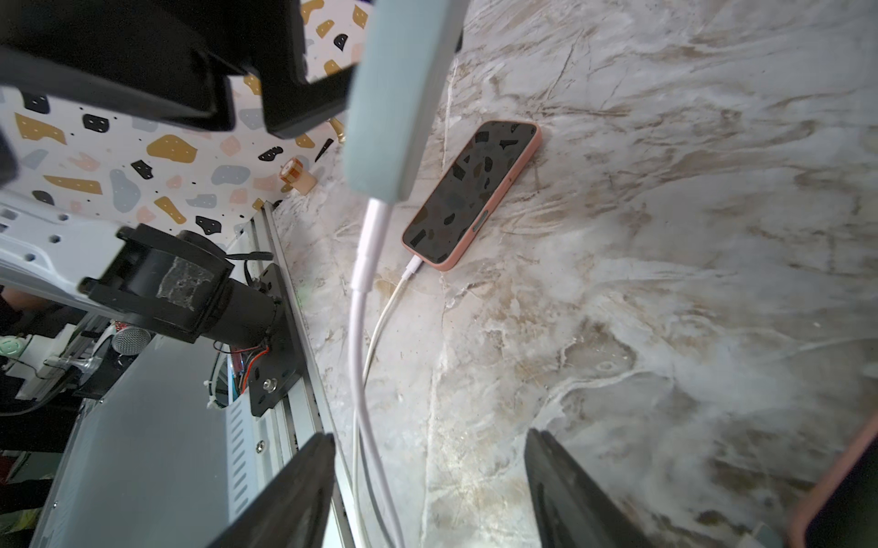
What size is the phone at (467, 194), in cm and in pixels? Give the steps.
Actual size ~ 14.7 cm
Edges: (422, 258), (519, 122)
Size in the image = sqrt((519 - 422)**2 + (258 - 122)**2) = 167 px
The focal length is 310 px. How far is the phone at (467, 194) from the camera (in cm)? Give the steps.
Depth = focal length * actual size / size in the image = 310 * 14.7 / 167 = 27.3 cm
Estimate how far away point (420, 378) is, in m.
0.231
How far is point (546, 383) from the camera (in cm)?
18.1
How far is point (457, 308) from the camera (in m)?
0.240
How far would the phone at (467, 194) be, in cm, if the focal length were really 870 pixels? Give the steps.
Depth = focal length * actual size / size in the image = 870 * 14.7 / 167 = 76.6 cm
